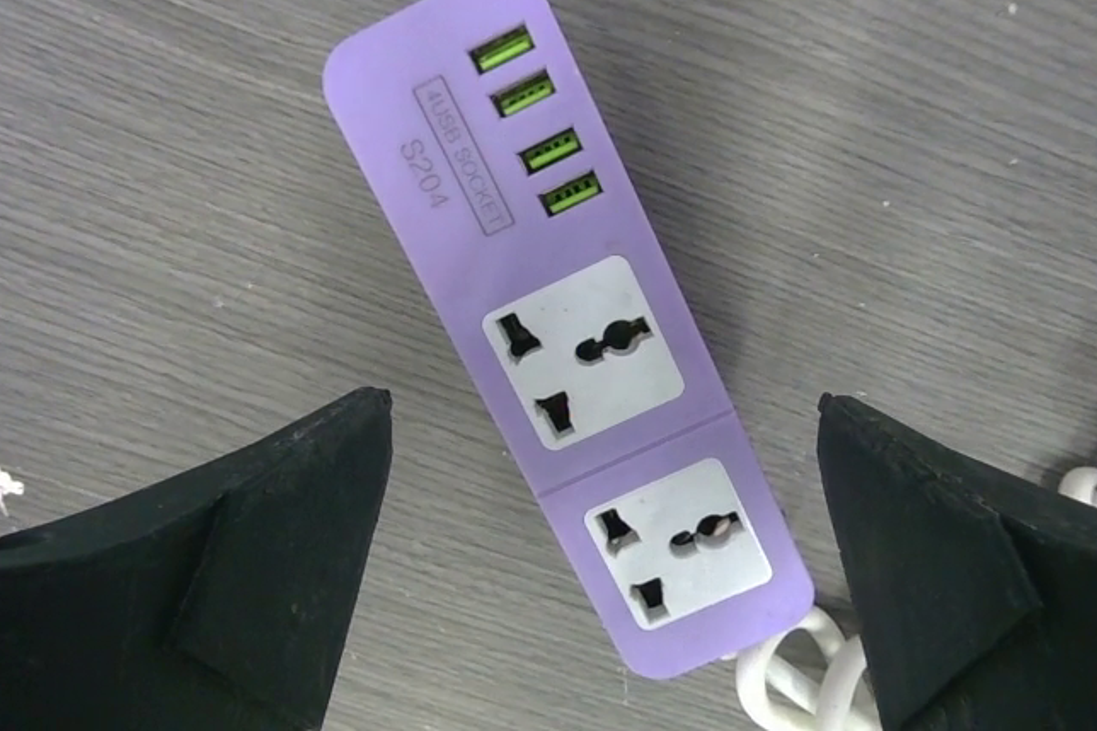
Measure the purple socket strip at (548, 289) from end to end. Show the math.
Real size ≈ 15.7 cm
Edge pixels: (415, 3), (720, 658)
Size in pixels = √((720 − 415)² + (658 − 3)²) = 723 px
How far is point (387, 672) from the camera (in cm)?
20.7
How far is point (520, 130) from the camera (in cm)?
14.7
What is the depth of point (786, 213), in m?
0.182
